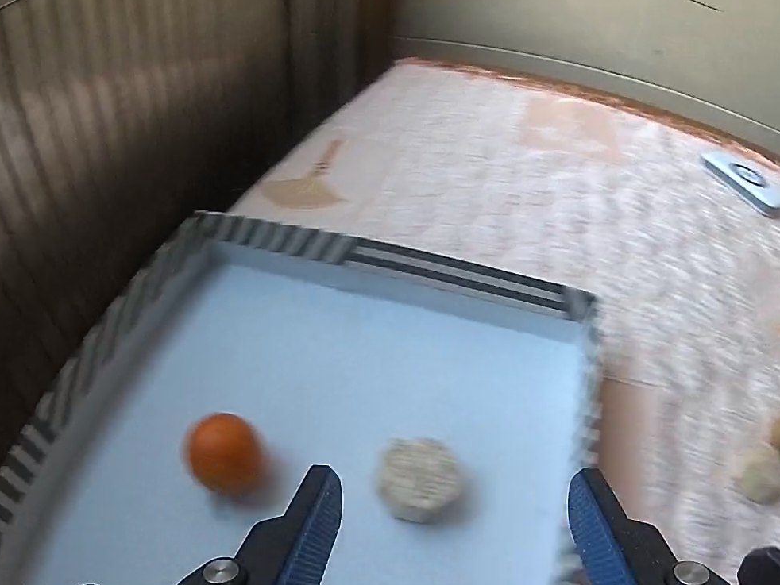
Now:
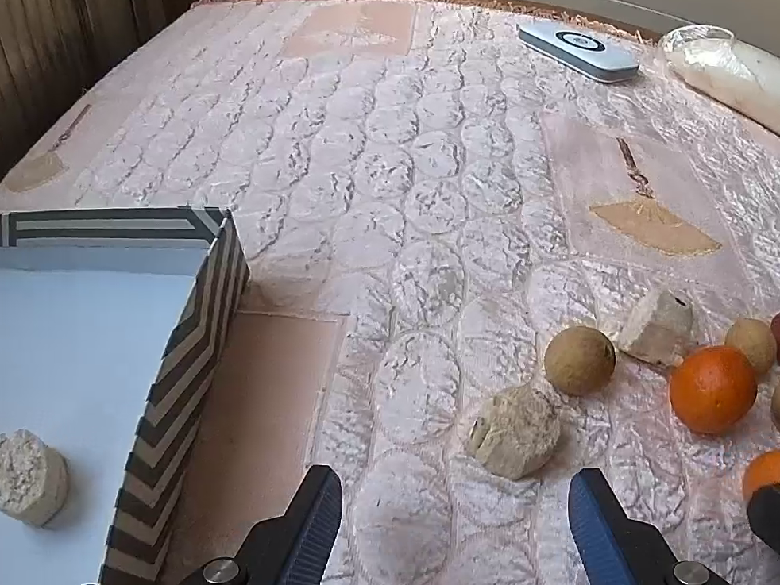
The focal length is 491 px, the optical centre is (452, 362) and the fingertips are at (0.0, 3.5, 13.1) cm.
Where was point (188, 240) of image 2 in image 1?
[554, 310]
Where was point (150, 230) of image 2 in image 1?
[521, 294]
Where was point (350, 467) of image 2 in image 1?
[671, 488]
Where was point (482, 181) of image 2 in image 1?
[710, 296]
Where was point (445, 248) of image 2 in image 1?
[700, 345]
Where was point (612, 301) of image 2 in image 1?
out of view
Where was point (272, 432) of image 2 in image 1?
[620, 461]
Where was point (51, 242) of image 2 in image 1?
[391, 274]
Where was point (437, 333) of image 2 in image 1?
[705, 405]
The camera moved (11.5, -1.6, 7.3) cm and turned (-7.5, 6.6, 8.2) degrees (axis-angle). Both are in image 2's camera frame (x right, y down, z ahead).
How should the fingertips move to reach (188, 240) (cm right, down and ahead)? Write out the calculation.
Same point in image 1: (554, 310)
Lens distortion: too large to triangulate
Depth ≈ 16.6 cm
Right of the camera ≈ -10.2 cm
Down from the camera ≈ -4.7 cm
Offset = (right, down, depth) - fingertips = (-10.2, -4.7, 16.6) - (0.0, 3.5, 13.1) = (-10.2, -8.2, 3.5) cm
Between the fingers? no
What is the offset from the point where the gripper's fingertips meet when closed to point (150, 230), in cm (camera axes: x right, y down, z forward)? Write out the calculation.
Same point in image 1: (521, 294)
Lens distortion: too large to triangulate
Depth ≈ 16.1 cm
Right of the camera ≈ -11.8 cm
Down from the camera ≈ -5.2 cm
Offset = (right, down, depth) - fingertips = (-11.8, -5.2, 16.1) - (0.0, 3.5, 13.1) = (-11.8, -8.7, 3.0) cm
Between the fingers? no
